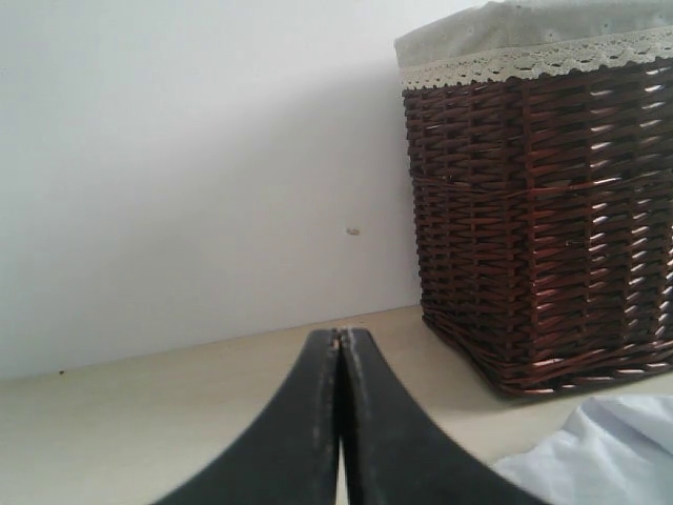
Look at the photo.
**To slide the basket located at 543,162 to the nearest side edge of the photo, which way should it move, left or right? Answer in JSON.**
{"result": "right"}

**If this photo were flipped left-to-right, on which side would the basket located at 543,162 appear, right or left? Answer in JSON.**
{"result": "left"}

